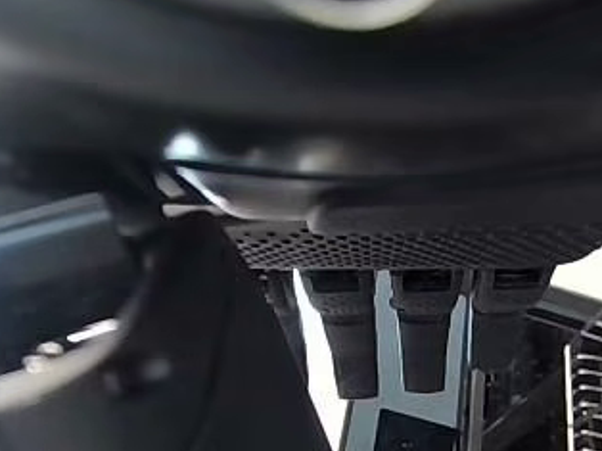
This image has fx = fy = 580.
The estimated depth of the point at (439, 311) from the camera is 14.9 cm.
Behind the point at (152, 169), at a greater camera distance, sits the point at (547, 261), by 3.3 cm.
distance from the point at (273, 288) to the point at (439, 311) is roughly 4.9 cm
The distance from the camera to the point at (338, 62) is 5.0 cm.
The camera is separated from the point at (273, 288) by 12.6 cm.
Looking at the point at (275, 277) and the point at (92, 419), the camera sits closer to the point at (92, 419).
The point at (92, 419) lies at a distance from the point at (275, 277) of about 8.0 cm.
